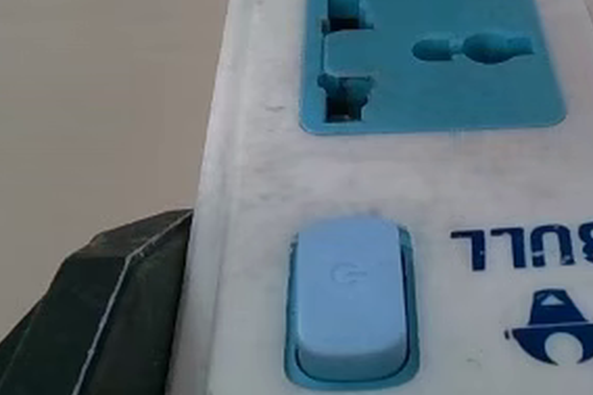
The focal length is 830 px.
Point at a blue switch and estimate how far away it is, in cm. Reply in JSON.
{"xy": [351, 337], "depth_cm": 7.4}
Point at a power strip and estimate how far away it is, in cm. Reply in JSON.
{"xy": [458, 375], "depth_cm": 7.4}
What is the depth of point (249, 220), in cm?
8.6
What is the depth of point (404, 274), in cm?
8.0
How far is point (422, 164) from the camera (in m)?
0.09
